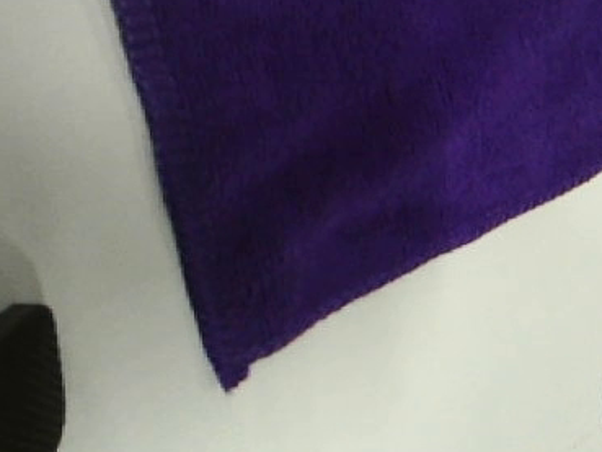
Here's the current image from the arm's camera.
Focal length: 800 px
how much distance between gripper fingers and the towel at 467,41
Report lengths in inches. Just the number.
2.9
